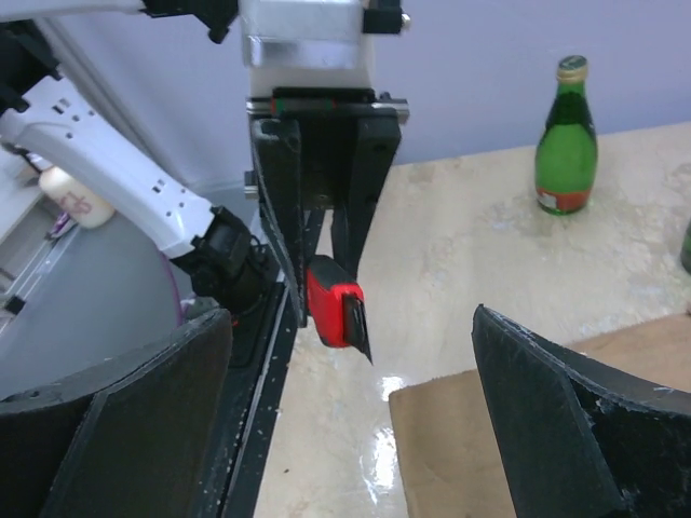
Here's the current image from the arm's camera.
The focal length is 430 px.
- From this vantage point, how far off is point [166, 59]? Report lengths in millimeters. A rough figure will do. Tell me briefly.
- About 631 mm.
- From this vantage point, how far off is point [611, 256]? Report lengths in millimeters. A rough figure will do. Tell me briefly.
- About 477 mm.
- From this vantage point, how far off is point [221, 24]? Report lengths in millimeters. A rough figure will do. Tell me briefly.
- About 242 mm.
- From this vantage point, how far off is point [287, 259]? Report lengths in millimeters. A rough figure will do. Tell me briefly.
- About 235 mm.
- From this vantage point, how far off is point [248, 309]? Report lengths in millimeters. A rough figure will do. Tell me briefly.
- About 565 mm.
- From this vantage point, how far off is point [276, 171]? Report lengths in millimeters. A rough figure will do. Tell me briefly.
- About 199 mm.
